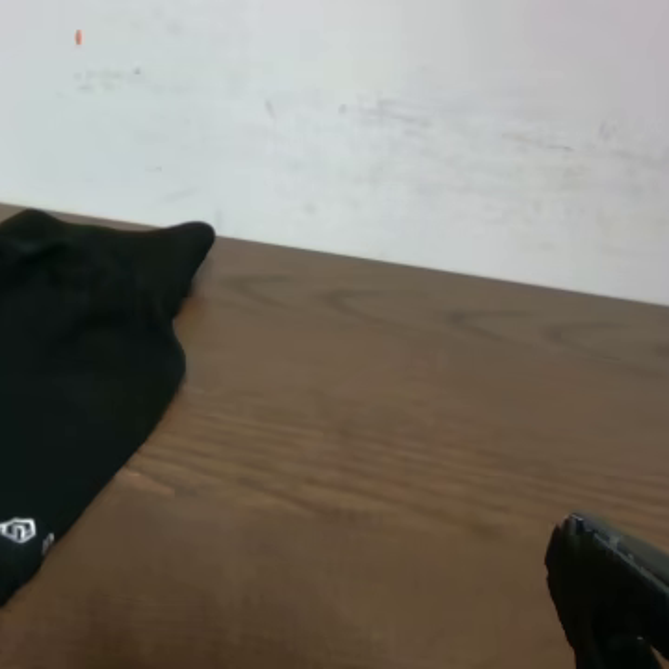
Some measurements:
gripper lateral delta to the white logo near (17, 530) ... left: 115 mm
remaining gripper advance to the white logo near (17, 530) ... 137 mm
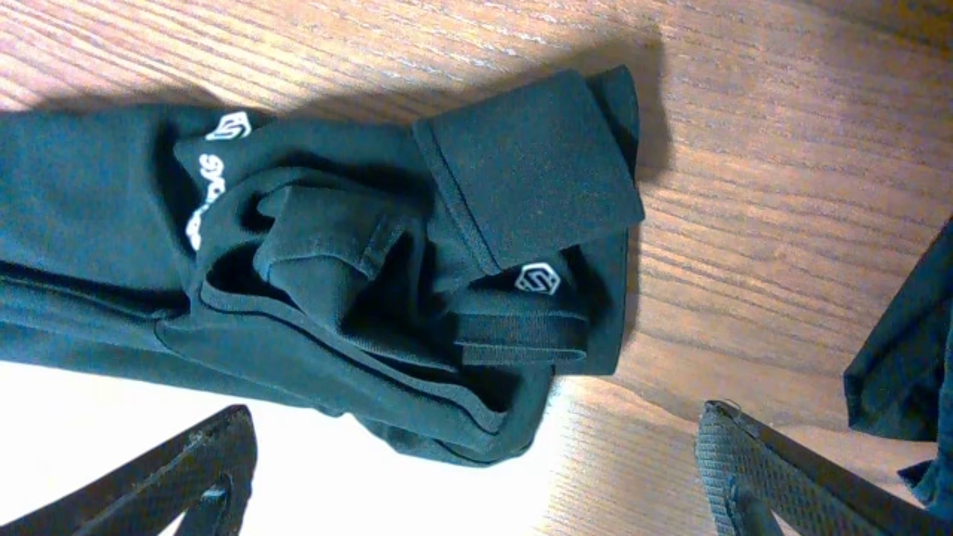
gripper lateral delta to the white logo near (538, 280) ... right: 28 mm
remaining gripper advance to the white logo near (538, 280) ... 115 mm
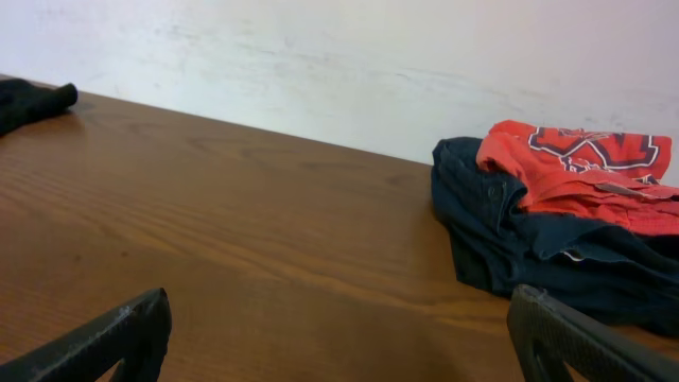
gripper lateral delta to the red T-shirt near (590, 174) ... right: 247 mm
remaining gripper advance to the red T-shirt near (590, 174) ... 240 mm
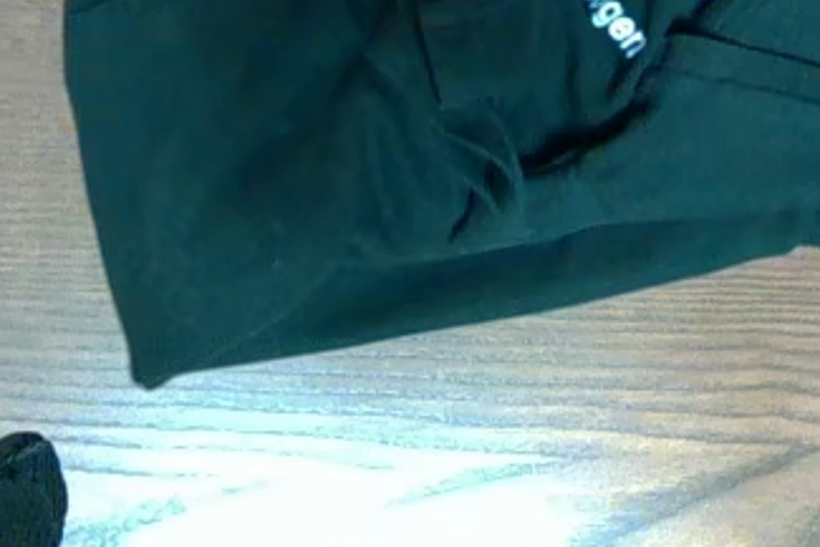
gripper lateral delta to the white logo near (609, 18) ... right: 63 mm
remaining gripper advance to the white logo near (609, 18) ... 248 mm
